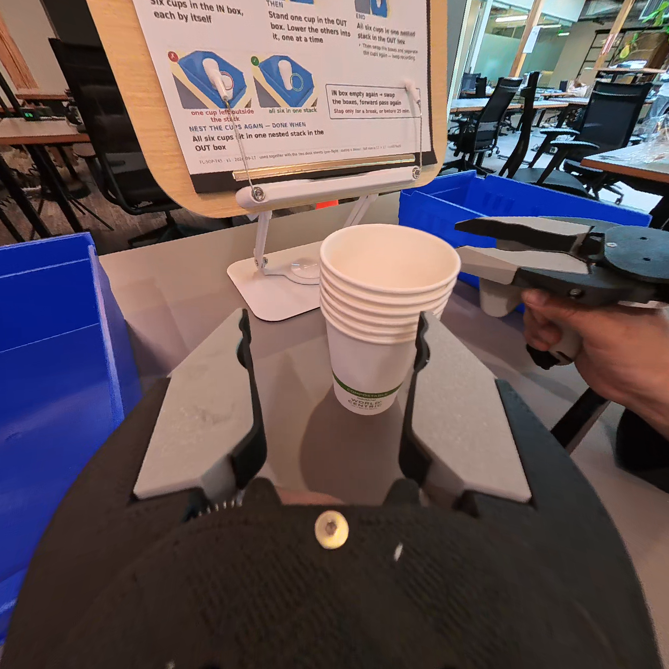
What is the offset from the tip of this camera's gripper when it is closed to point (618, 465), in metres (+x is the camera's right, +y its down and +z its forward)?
(0.238, 0.125, 0.082)

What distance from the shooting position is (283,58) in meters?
0.246

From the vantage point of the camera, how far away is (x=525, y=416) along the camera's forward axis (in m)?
0.076

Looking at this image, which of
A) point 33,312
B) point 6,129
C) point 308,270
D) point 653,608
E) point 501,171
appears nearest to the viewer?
point 653,608

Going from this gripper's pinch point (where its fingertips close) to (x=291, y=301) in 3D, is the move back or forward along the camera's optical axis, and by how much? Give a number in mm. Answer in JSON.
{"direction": "forward", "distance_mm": 228}

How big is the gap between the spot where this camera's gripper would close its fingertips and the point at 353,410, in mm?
139

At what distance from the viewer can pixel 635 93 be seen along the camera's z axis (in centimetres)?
202.9

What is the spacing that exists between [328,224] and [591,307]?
48.1 centimetres

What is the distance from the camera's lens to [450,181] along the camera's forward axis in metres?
0.518

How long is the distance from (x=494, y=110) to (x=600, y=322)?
4.133 m

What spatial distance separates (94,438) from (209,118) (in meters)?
0.283

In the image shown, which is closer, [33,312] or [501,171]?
[33,312]

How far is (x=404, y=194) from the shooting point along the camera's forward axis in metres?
0.448

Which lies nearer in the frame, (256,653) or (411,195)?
(256,653)

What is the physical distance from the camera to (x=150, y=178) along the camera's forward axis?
4.926 ft

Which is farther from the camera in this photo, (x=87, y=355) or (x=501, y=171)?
(x=501, y=171)

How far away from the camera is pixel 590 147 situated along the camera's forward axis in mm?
1631

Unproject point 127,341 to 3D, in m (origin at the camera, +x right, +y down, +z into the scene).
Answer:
(-0.213, 0.008, 0.289)

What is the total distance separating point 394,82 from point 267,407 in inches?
14.38

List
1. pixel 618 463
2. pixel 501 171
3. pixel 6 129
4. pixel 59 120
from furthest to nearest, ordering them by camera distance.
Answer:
pixel 501 171 > pixel 59 120 > pixel 6 129 > pixel 618 463

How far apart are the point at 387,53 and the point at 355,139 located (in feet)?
0.295

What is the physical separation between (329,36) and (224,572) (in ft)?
1.235

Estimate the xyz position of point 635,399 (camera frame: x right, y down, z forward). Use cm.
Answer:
(23.6, 5.1, 22.0)

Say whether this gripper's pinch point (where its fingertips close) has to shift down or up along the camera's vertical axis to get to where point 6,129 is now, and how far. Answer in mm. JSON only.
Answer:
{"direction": "up", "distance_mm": 1065}

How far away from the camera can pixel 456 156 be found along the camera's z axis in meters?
3.828

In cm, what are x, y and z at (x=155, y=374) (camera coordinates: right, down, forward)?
(-18.4, 4.1, 28.8)

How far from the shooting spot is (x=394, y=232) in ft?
0.691
